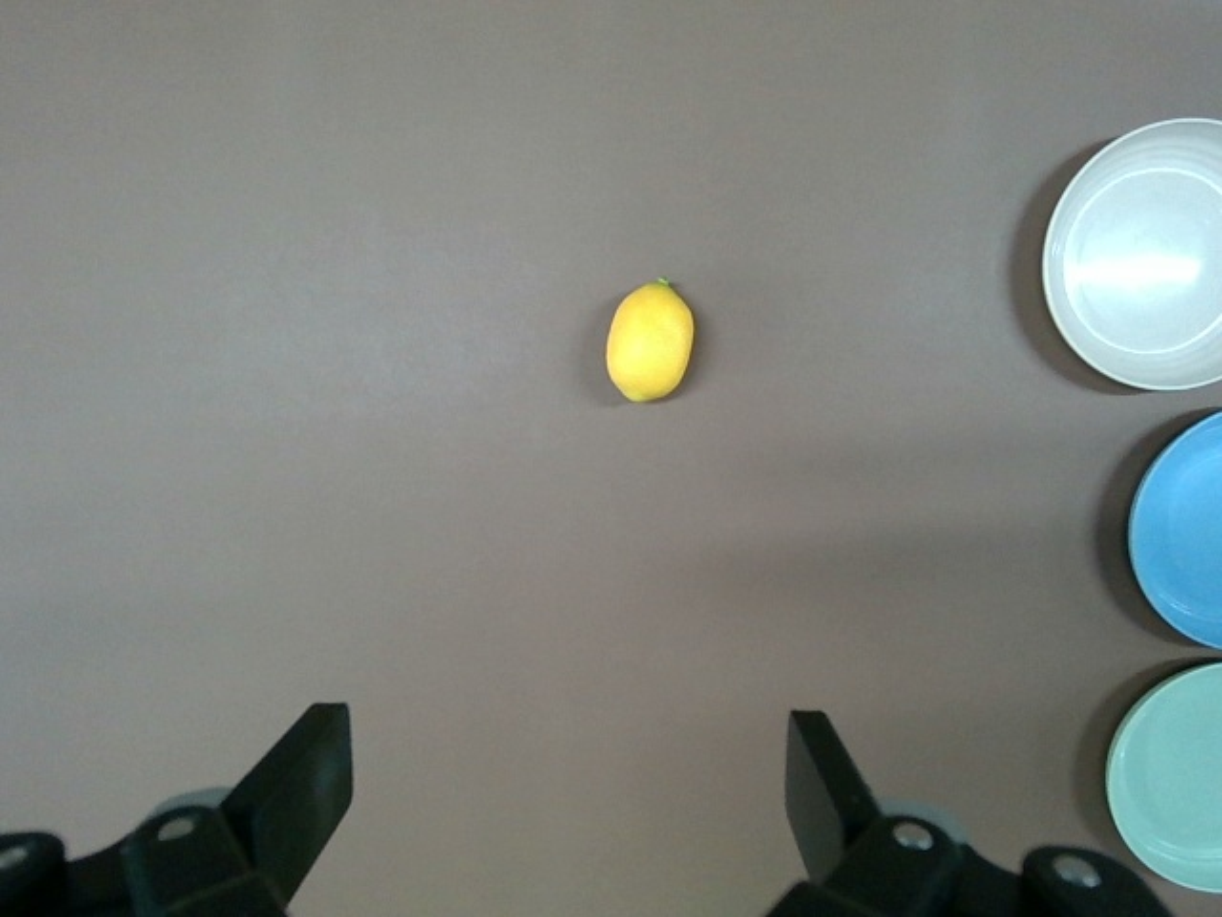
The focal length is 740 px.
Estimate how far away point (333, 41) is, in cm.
56.4
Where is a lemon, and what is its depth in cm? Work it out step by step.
Position in the image: (652, 333)
Endpoints: (650, 283), (650, 400)
Size in the image = 400 - 283 = 117 px
Actual size ≈ 8.3 cm
Distance = focal length × actual size / size in the image = 740 × 8.3 / 117 = 52.5 cm
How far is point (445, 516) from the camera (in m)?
0.60
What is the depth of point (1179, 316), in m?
0.57
